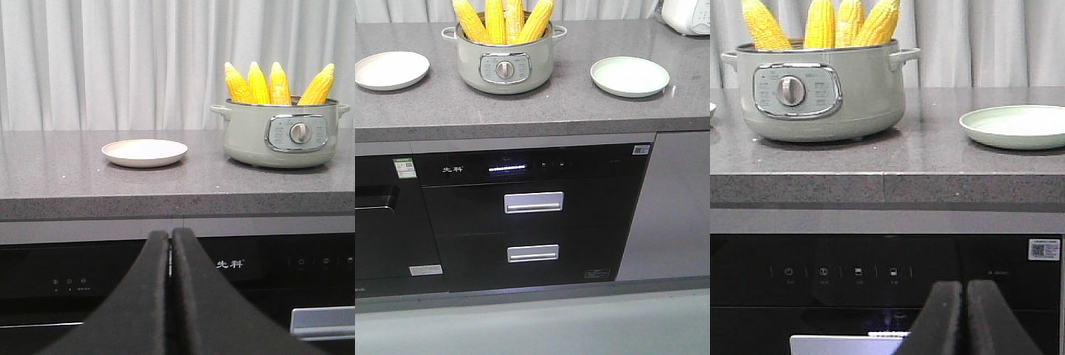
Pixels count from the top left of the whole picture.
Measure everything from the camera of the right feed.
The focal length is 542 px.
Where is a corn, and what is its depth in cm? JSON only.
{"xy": [821, 21], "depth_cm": 88.7}
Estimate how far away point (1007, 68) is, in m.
1.231
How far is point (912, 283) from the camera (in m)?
0.724
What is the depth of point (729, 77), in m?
1.306
